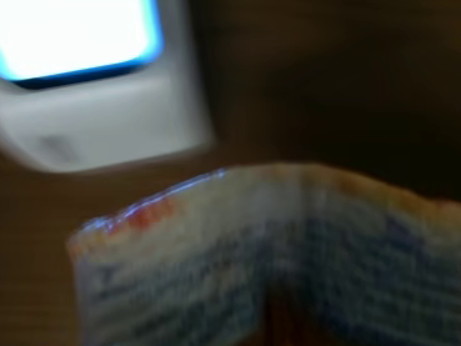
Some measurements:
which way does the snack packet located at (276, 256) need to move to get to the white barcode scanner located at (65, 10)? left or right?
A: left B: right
A
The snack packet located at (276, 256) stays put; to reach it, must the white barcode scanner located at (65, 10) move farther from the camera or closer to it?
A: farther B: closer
B
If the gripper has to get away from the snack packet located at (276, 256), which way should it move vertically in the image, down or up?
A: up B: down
B
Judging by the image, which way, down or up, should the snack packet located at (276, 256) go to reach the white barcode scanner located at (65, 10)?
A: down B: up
B
